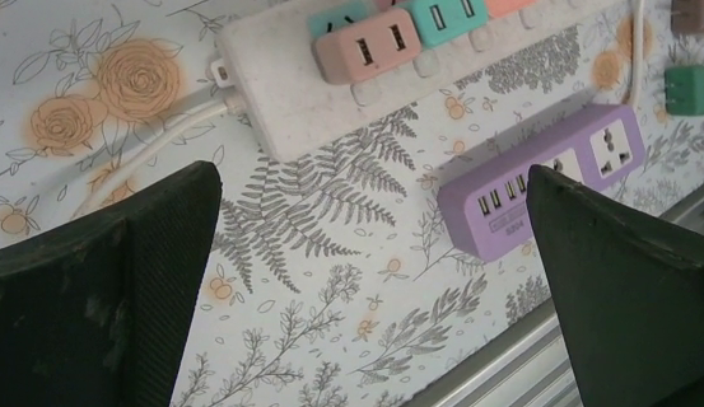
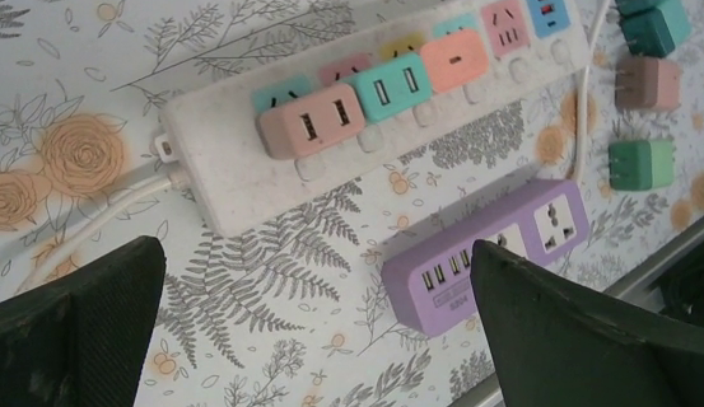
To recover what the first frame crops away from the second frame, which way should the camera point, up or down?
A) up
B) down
A)

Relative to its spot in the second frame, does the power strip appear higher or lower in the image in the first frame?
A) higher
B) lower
A)

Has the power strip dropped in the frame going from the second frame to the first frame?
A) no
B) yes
A)

